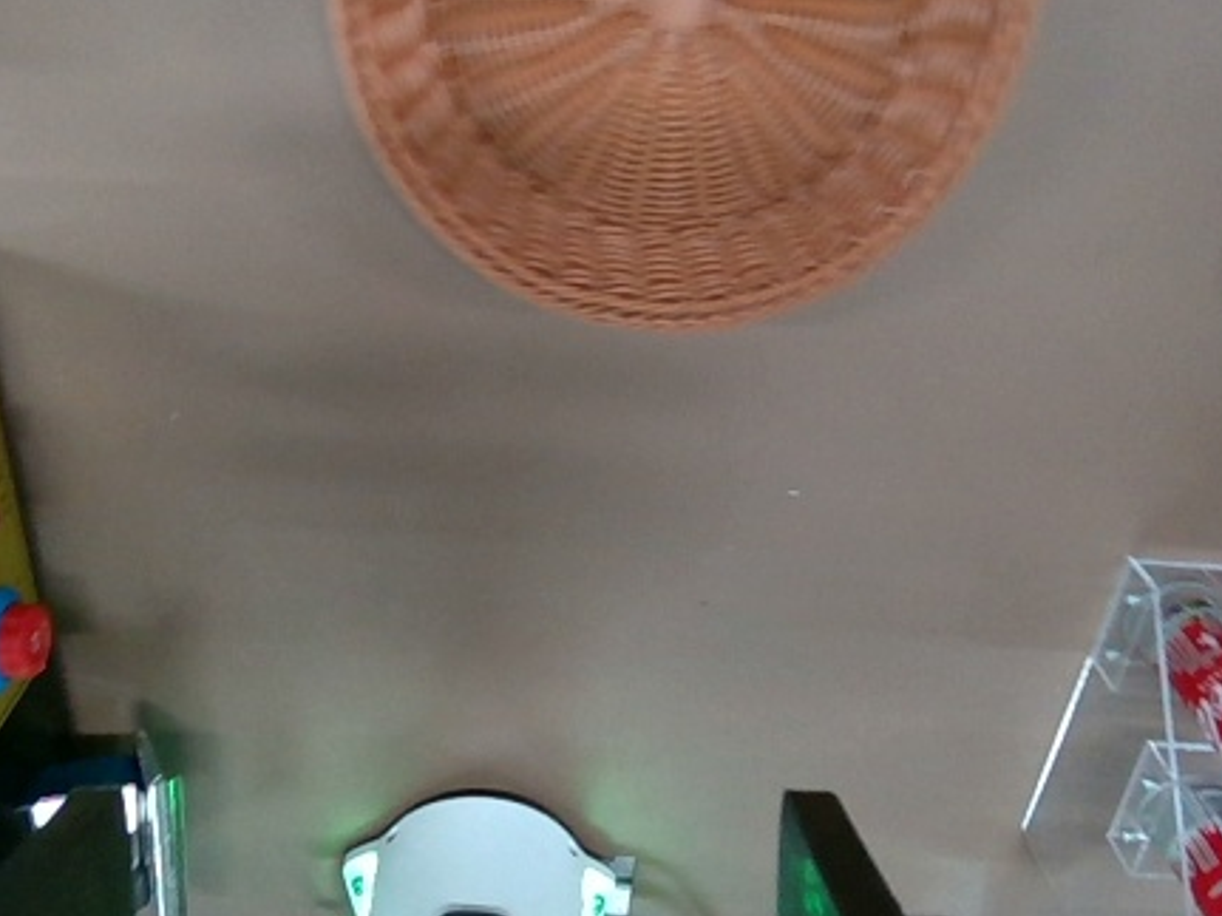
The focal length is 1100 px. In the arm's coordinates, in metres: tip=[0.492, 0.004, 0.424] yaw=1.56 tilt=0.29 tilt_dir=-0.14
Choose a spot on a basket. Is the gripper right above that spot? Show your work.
Basket: pixel (687, 15)
Going straight down, the gripper lands at: (544, 187)
Error right in the picture ≈ 0.065 m
Error up in the picture ≈ 0.077 m
Picture right, in the arm's axes = (cos(yaw), sin(yaw)) = (cos(1.56), sin(1.56)) = (0.011, 1.000)
Picture up, in the arm's axes = (-sin(yaw), cos(yaw)) = (-1.000, 0.011)
Move = error right * picture right + error up * picture up = 0.065 * (0.011, 1.000) + 0.077 * (-1.000, 0.011) = (-0.076, 0.066) m
New position = tip + move = (0.492, 0.004) + (-0.076, 0.066) = (0.416, 0.070) m
Distance to move = sqrt((-0.076)^2 + 0.066^2) = 0.101 m
Lined up (within 0.02 m)? 0.101 >= 0.02, so no
